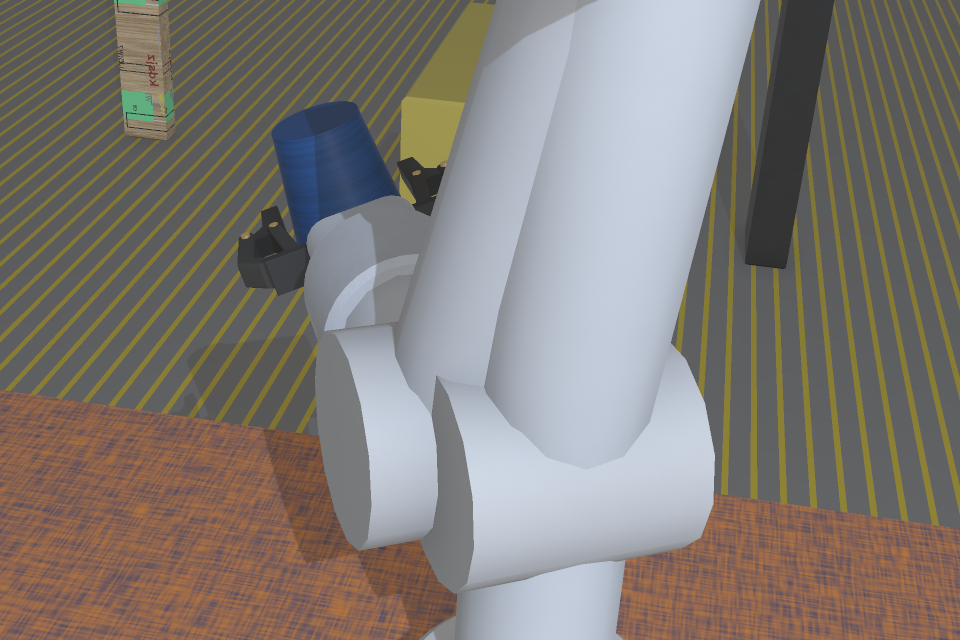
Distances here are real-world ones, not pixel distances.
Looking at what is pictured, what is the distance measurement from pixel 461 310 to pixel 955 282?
2146mm

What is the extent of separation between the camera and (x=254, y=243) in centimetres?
67.0

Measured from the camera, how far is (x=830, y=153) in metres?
2.90

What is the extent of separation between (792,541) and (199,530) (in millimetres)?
288

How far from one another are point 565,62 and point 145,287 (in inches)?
76.91

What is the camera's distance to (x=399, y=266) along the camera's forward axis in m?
0.54

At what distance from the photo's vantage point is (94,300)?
2168 millimetres

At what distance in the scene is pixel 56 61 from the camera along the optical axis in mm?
3165

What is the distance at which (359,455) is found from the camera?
1.483ft

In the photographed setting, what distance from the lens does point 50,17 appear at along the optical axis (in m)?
3.46

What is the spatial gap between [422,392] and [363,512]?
48 millimetres

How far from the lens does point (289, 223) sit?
245.7 cm

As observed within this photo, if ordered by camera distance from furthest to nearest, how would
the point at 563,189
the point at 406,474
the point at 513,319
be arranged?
the point at 406,474 → the point at 513,319 → the point at 563,189

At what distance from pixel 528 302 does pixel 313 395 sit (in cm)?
158.4

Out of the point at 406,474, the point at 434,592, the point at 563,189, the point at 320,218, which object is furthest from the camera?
the point at 320,218

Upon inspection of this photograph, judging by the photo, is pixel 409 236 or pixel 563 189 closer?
pixel 563 189

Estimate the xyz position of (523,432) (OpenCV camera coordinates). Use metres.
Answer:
(0.014, 0.035, 0.424)

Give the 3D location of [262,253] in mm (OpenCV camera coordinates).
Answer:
(-110, -33, 678)

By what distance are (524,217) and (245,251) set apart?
0.999 feet

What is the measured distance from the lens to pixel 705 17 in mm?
332

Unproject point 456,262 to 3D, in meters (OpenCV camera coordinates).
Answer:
(-0.007, -0.017, 0.407)

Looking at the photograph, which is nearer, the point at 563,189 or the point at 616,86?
the point at 616,86

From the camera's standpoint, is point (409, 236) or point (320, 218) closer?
point (409, 236)
